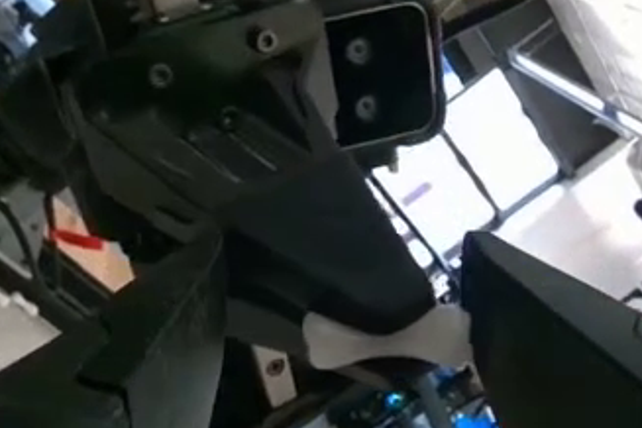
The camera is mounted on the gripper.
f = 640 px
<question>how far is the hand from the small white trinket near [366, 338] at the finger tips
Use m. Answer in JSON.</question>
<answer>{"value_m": 0.014}</answer>
